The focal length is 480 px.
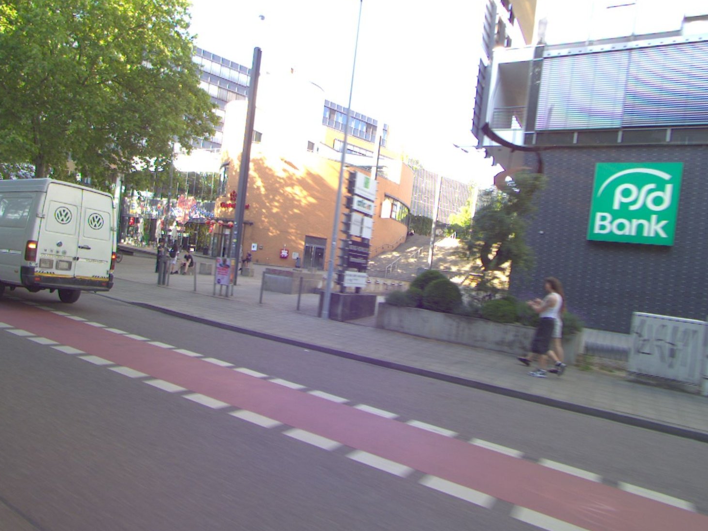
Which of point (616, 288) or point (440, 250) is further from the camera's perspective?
point (440, 250)

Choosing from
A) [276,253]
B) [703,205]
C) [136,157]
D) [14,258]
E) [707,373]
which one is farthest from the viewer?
[276,253]

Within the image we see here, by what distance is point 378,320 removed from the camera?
488 inches

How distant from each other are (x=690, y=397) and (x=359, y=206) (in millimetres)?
8703

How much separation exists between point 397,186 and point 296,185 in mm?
15316

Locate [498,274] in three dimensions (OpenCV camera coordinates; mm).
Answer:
(3532, 203, 11784)

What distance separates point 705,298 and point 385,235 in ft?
134

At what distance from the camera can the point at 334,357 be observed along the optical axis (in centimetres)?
918

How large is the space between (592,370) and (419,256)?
4260 centimetres

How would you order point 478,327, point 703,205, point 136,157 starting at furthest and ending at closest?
point 136,157, point 703,205, point 478,327

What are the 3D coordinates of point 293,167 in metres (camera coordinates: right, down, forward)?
(-5.94, -9.08, 46.14)

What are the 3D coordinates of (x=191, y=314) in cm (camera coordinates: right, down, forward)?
(-412, 120, 1196)

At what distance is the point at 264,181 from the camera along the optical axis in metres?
45.8

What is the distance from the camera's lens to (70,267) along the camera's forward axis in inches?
374

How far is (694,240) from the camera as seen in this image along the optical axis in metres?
15.7

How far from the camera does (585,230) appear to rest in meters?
17.2

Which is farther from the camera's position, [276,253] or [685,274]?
[276,253]

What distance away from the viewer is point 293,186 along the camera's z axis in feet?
152

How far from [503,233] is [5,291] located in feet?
35.2

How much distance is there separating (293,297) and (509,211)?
8749mm

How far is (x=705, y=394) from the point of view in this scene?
8.72 m

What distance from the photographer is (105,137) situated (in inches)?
1079

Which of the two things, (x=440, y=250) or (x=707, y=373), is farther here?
(x=440, y=250)
